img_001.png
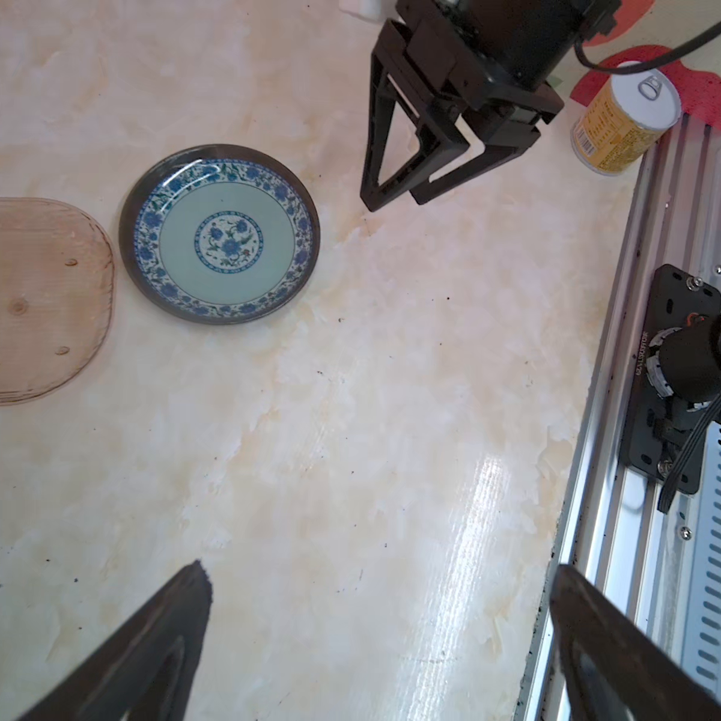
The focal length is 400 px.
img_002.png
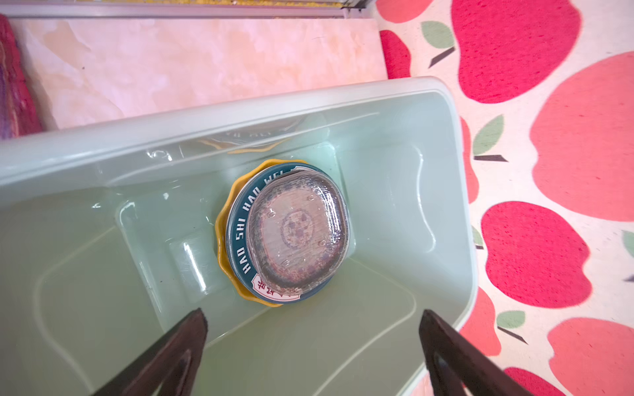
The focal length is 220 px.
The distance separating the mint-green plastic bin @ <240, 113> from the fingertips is 10.3 cm.
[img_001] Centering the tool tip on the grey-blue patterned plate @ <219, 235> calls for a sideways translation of 12.7 cm to the left.
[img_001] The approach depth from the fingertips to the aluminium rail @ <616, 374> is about 25.7 cm.
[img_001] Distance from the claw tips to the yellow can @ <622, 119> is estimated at 44.7 cm.
